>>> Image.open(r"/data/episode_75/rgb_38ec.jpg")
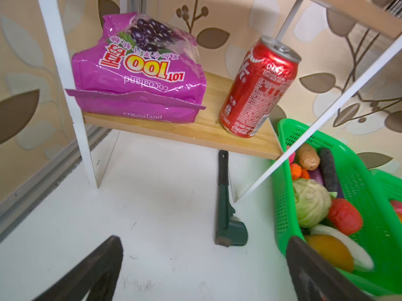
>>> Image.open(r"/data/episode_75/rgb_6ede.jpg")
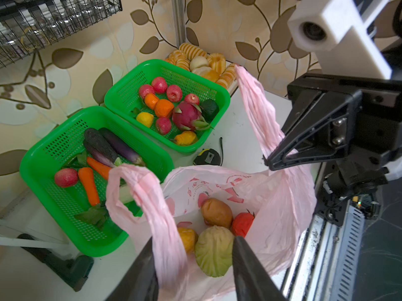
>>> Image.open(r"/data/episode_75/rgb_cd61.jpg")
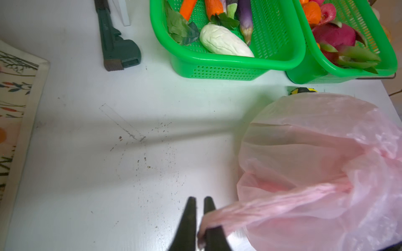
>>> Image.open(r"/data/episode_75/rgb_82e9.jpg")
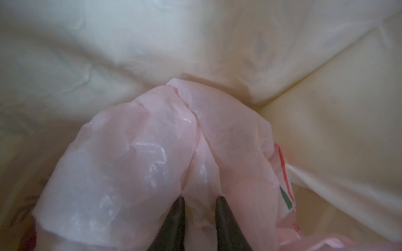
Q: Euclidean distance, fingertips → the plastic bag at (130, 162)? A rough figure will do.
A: 5 centimetres
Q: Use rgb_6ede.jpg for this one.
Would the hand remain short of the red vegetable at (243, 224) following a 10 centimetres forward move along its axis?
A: yep
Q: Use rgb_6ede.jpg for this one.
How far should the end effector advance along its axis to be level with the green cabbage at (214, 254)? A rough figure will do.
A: 16 centimetres
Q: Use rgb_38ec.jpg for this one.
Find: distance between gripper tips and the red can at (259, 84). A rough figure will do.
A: 17 centimetres
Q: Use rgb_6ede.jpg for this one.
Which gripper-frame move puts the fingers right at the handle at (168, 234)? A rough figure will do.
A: left 1 centimetre / up 2 centimetres / back 1 centimetre
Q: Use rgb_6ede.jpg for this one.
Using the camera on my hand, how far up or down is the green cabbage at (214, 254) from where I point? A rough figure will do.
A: down 25 centimetres
